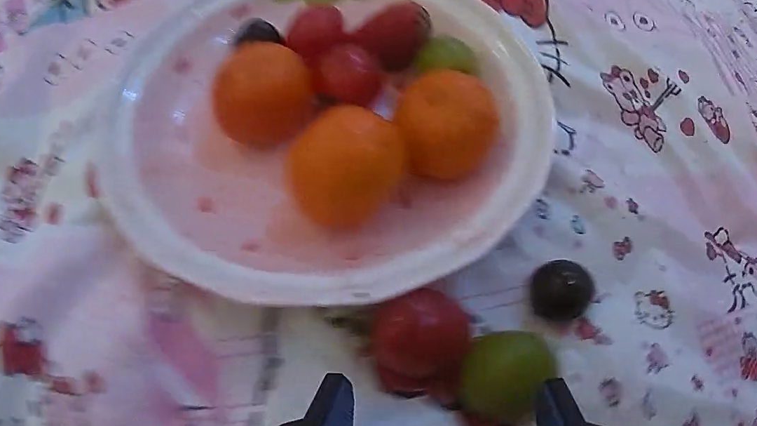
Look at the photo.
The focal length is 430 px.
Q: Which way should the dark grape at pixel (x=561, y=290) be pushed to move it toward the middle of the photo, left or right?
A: Left
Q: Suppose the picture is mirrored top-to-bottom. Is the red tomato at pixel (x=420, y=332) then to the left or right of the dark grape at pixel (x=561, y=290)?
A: Left
